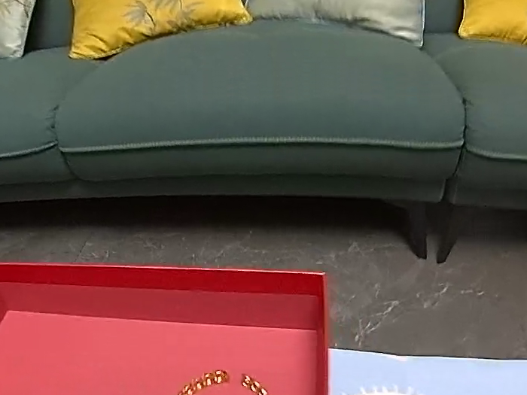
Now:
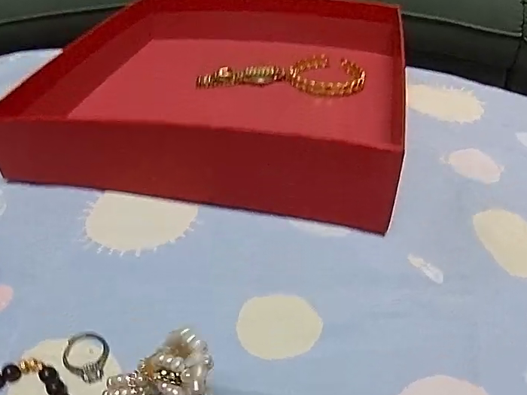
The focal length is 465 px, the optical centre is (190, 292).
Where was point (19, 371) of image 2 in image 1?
out of view
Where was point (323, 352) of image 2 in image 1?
out of view
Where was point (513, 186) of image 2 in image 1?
out of view
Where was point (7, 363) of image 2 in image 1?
out of view
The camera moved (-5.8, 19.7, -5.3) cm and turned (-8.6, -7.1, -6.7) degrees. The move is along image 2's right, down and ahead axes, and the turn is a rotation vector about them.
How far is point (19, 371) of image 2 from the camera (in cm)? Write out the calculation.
In image 1: out of view, so can't triangulate
Depth ≈ 18.8 cm
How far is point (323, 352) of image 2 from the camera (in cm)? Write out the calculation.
In image 1: out of view, so can't triangulate
Depth ≈ 17.5 cm
